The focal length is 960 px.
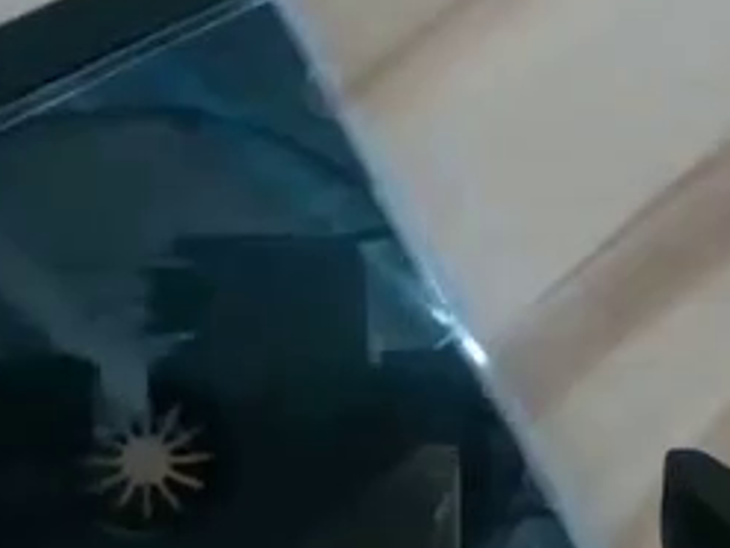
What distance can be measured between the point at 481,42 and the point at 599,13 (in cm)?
2.6

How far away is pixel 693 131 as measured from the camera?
192 millimetres

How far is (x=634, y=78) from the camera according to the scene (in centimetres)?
19.0

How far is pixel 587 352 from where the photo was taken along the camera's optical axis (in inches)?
7.33

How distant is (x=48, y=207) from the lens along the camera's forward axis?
16.5 cm

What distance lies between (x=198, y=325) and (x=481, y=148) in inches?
2.48

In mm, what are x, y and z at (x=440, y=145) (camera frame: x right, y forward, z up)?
(15, 184, 24)

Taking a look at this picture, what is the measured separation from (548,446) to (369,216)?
0.187 feet

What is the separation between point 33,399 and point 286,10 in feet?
0.268

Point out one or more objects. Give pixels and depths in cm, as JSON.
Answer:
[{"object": "dark case", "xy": [33, 349], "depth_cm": 16.5}]

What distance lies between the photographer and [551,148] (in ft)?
0.614

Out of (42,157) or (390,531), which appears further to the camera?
(42,157)

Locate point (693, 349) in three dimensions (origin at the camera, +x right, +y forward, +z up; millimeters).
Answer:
(68, 189, -15)

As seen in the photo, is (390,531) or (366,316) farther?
(366,316)

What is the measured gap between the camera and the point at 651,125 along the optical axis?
19.0cm

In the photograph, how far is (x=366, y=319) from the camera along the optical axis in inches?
6.83

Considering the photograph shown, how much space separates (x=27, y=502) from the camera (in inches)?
6.49

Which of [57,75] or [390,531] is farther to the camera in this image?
[57,75]
